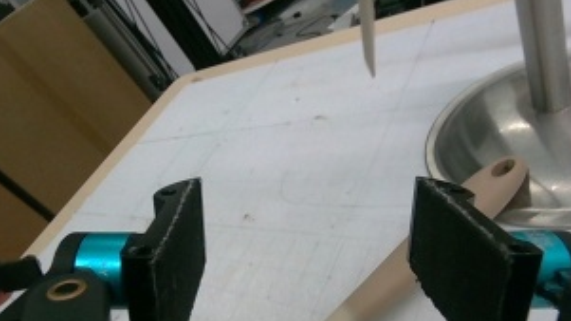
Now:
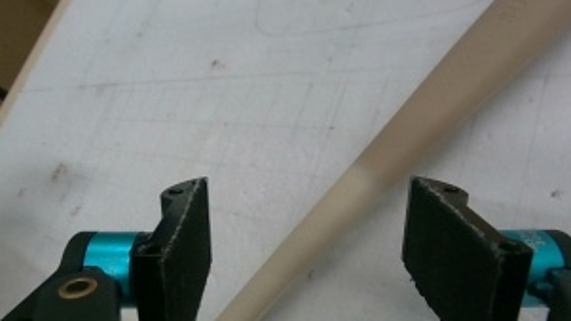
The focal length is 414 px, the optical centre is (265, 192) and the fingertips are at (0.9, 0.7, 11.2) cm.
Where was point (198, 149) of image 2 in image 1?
[226, 280]
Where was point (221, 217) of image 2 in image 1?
out of view
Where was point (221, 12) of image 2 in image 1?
[254, 178]
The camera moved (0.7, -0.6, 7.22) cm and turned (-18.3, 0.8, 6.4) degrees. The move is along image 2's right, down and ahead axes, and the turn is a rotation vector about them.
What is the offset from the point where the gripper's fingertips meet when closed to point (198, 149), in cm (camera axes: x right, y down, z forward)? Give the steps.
Match in image 1: (226, 280)
Lens distortion: small
With the camera's turn undone = (226, 280) rotated by (18.3, -0.8, -6.4) degrees = (223, 151)
Parallax in x = 223 - 198 = 25 px
Pixels from centre = 223 - 265 = -42 px
Depth = (focal length * move right - pixels from centre * move ahead) / parallax = (414 * 0.7 - (-42) * 7.22) / 25 = (289.8 - (-303.24)) / 25 = 593.04 / 25 = 23.7 cm
Right of the camera = (x - centre x) * depth / focal length = (198 - 265) * 23.7 / 414 = -3.8 cm
Down from the camera = (y - centre y) * depth / focal length = (149 - 192) * 23.7 / 414 = -2.5 cm
From the fingertips = (right, down, depth) - fingertips = (-3.8, -2.5, 23.7) - (0.9, 0.7, 11.2) = (-4.7, -3.2, 12.5) cm
Between the fingers? no
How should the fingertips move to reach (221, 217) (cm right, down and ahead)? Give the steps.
Match in image 1: out of view, so can't triangulate
Depth by eye ~ 20.1 cm
Right of the camera = (x - centre x) * depth / focal length = (221 - 265) * 20.1 / 414 = -2.1 cm
Down from the camera = (y - centre y) * depth / focal length = (217 - 192) * 20.1 / 414 = 1.2 cm
From the fingertips = (right, down, depth) - fingertips = (-2.1, 1.2, 20.1) - (0.9, 0.7, 11.2) = (-3.0, 0.5, 8.9) cm
Between the fingers? no
